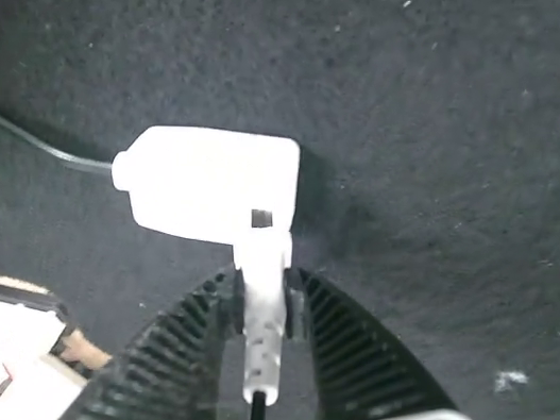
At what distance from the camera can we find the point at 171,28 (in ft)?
0.435

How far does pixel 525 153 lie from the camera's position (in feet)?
0.435

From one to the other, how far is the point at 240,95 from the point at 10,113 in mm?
78

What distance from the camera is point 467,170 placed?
0.138m

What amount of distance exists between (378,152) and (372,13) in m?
0.038

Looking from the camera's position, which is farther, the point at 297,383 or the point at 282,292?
the point at 297,383

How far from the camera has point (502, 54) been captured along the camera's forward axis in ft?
0.395

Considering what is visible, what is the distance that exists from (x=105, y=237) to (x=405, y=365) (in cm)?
12.5

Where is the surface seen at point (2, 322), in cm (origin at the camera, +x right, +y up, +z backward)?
(-12.0, -4.9, -21.0)

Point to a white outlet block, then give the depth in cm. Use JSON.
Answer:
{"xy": [206, 187], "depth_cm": 13.9}

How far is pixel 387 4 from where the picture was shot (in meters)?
0.119

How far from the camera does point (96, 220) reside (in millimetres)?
175

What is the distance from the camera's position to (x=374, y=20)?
0.122 metres

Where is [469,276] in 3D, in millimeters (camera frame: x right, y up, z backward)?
(62, -22, -158)

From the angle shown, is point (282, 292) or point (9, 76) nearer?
point (282, 292)

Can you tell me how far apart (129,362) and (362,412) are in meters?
0.045

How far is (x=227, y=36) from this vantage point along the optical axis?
13.1 cm

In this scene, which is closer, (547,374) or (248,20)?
(248,20)
